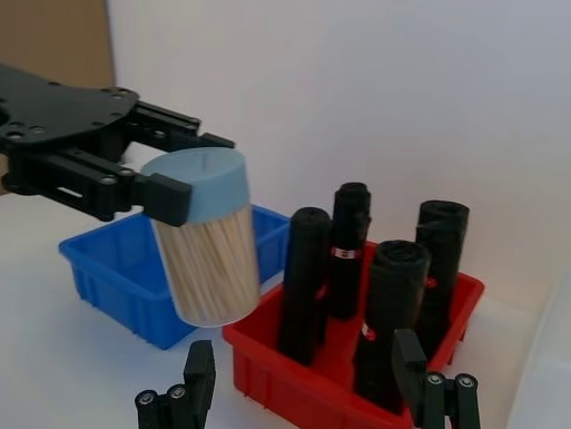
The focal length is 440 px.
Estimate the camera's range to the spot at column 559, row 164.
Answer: The depth is 47.1 cm.
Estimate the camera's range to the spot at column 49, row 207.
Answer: The depth is 72.8 cm.
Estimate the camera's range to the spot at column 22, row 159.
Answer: The depth is 17.4 cm.
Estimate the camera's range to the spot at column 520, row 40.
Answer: The depth is 45.6 cm.
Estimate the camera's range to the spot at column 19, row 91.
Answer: The depth is 20.7 cm.
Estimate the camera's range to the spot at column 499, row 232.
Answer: The depth is 53.6 cm.
